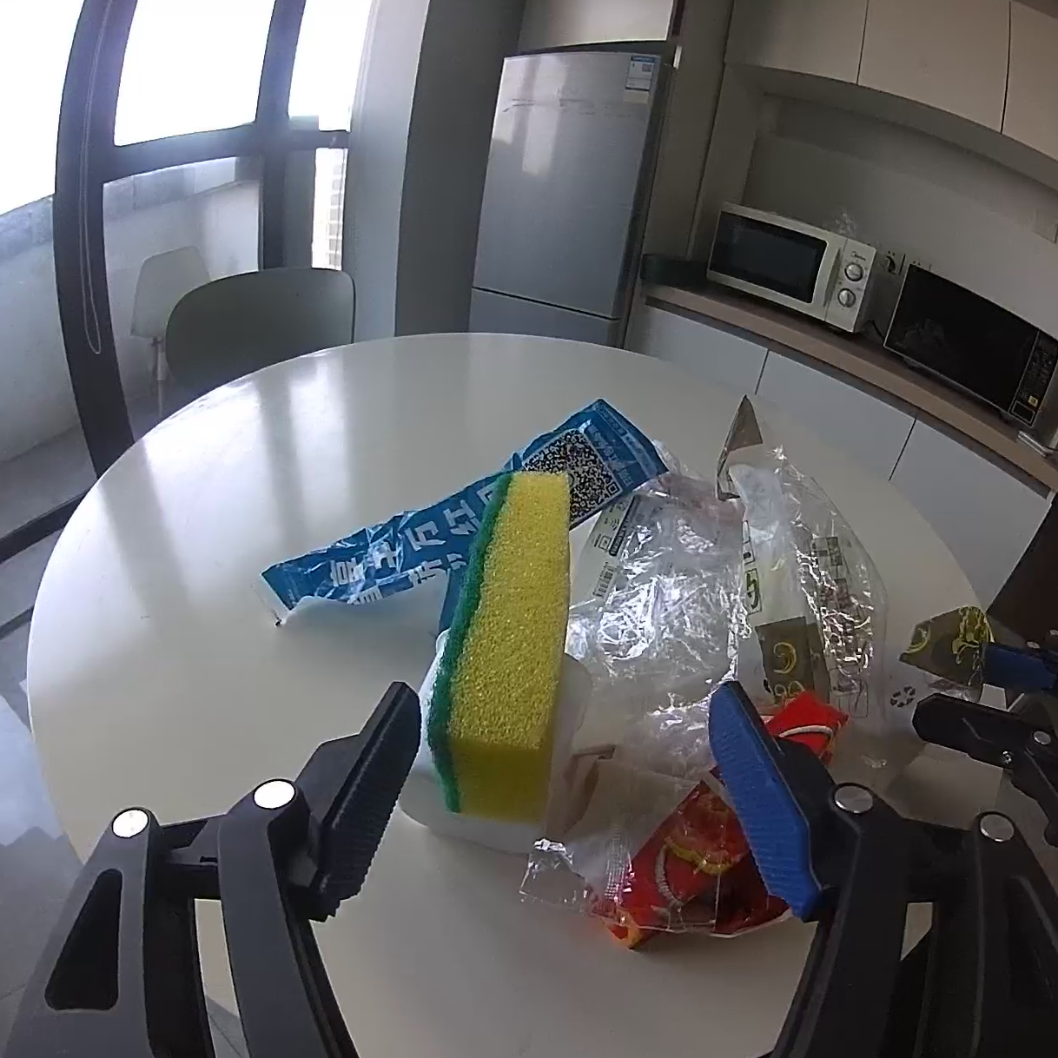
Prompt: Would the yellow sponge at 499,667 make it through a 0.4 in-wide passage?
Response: no

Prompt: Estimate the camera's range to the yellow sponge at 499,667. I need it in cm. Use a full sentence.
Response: The z-distance from the camera to the yellow sponge at 499,667 is 11.1 cm.

